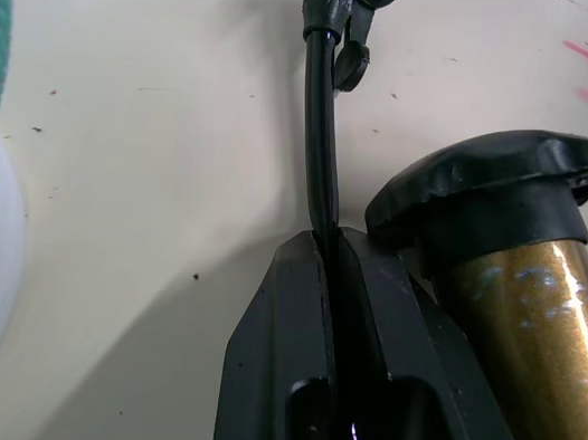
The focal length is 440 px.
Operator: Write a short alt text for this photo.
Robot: Black gripper jaws close around a thin black rod above a pale, speckled surface.
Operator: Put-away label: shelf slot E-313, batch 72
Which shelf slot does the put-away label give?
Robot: E-313
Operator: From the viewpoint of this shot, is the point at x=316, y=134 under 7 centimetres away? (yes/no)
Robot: No
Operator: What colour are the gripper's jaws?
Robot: Black
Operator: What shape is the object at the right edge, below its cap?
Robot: Roughly cylindrical
